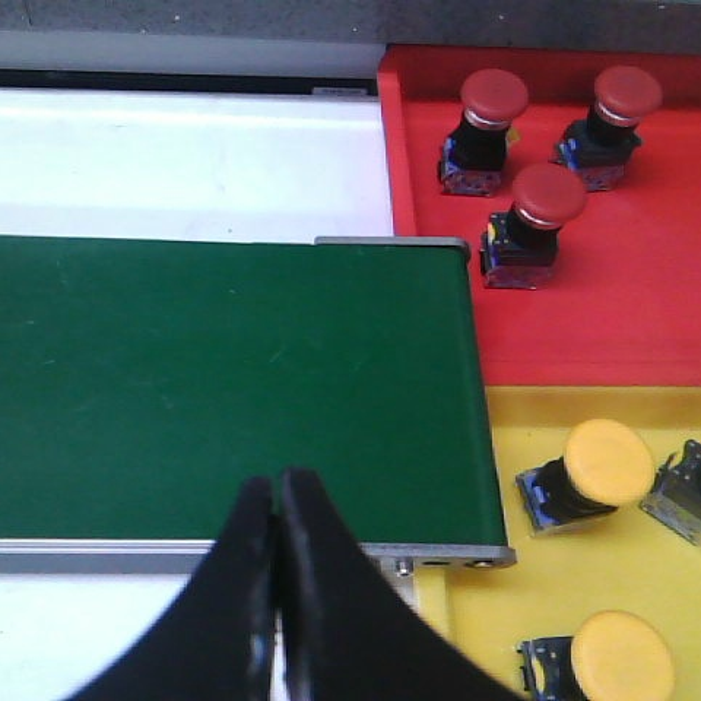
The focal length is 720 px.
1. Align with the red tray at (673, 279): left or right?
A: left
B: right
B: right
2. Would moving the gripper 0.15m in its pointing direction leave it still before the red tray at (673, 279)?
A: No
B: Yes
B: Yes
